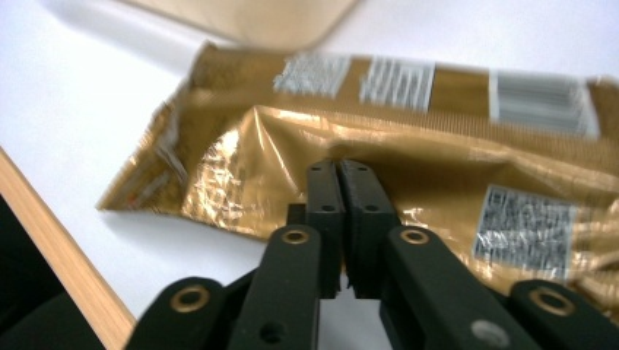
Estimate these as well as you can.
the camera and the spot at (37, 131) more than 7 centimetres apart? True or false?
true
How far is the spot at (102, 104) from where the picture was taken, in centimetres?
around 17.3 centimetres
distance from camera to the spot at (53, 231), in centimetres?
around 14.2 centimetres
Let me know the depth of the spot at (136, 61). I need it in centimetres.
around 18.5 centimetres
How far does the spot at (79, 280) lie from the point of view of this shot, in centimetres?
around 12.9 centimetres
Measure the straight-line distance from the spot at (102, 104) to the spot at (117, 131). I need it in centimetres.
around 2.6 centimetres
